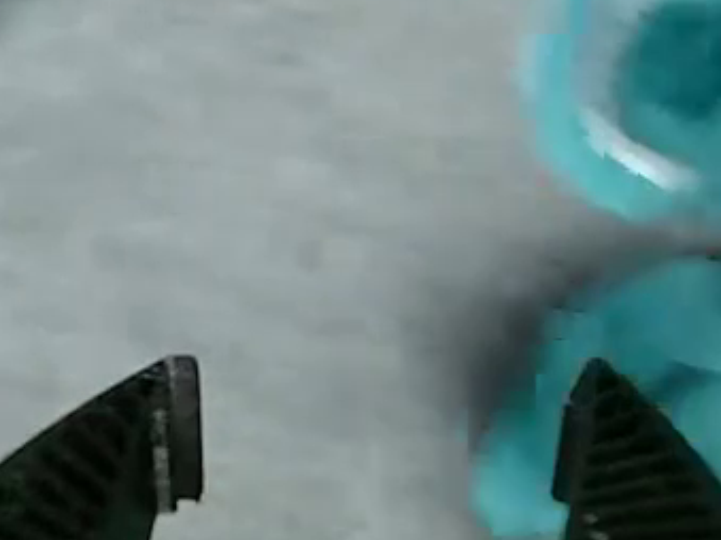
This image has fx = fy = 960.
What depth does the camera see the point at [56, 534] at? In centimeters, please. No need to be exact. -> approx. 10 centimeters
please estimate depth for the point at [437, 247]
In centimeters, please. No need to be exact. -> approx. 29 centimeters
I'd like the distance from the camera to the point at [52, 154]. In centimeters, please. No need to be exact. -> approx. 27 centimeters
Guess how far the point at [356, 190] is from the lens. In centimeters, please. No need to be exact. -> approx. 28 centimeters
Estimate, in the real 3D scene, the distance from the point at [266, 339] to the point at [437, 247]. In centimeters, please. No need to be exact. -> approx. 6 centimeters
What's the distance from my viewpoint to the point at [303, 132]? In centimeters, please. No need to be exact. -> approx. 28 centimeters
